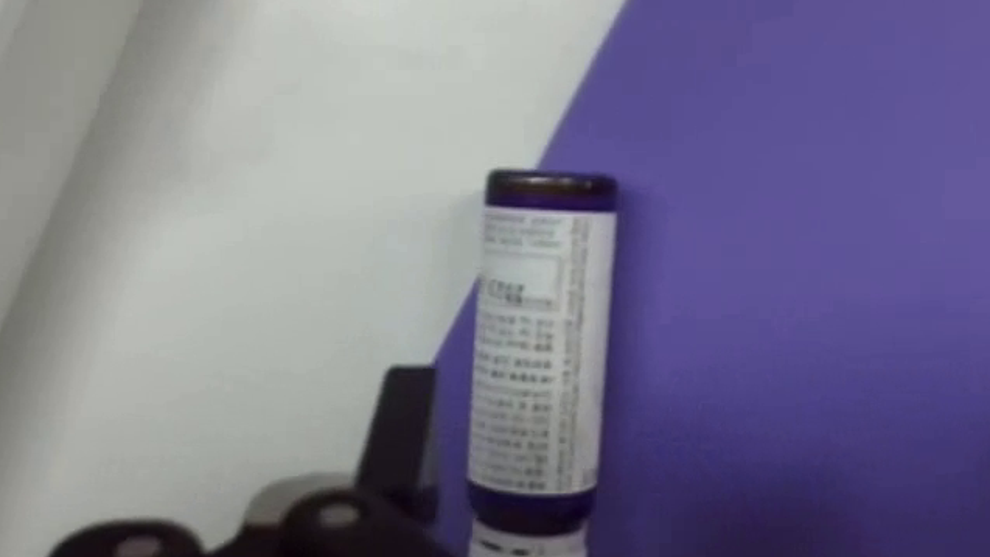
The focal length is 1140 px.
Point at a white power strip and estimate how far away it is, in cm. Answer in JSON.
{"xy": [41, 81], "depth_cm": 20.6}
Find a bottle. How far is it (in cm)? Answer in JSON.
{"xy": [543, 346], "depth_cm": 20.1}
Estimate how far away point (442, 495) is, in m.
0.228
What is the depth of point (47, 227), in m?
0.234
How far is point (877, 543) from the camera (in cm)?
21.7
